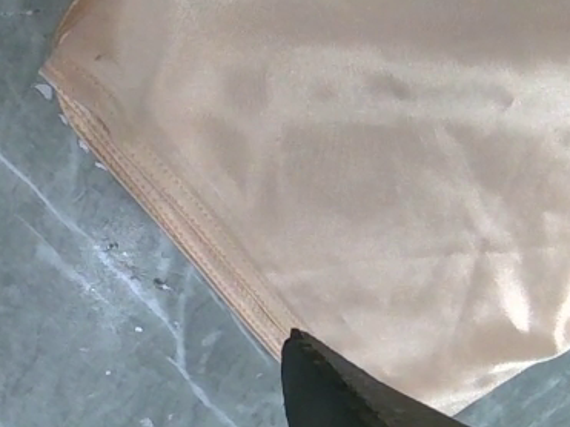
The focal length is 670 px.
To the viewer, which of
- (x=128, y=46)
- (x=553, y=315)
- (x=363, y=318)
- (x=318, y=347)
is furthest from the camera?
(x=553, y=315)

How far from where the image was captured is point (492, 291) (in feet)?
0.953

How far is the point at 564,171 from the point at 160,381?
0.171 metres

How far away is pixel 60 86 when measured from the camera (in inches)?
7.48

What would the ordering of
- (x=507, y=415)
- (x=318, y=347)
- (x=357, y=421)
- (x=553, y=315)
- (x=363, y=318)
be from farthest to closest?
1. (x=507, y=415)
2. (x=553, y=315)
3. (x=363, y=318)
4. (x=318, y=347)
5. (x=357, y=421)

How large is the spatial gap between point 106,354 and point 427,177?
0.437 feet

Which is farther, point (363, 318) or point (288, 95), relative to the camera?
point (363, 318)

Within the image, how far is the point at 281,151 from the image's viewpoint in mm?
226

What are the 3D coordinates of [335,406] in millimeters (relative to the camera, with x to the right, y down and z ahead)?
(8, 30, 106)

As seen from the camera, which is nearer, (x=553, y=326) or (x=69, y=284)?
(x=69, y=284)

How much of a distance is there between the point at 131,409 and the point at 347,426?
7.04 inches

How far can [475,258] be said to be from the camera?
27.9 centimetres

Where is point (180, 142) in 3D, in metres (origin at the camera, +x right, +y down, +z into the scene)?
(-0.034, -0.023, 0.212)

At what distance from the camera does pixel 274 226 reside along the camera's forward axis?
239 mm

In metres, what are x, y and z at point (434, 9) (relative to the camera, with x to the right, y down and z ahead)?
(0.044, -0.062, 0.221)

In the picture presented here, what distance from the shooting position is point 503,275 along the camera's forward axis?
288 mm

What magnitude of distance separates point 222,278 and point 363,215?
0.183 ft

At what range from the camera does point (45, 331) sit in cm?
22.7

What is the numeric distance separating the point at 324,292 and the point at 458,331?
2.73 inches

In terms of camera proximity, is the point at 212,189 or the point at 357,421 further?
the point at 212,189

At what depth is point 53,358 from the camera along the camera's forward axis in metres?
0.233

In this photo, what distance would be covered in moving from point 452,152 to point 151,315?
0.121 m

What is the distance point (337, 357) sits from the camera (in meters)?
0.123
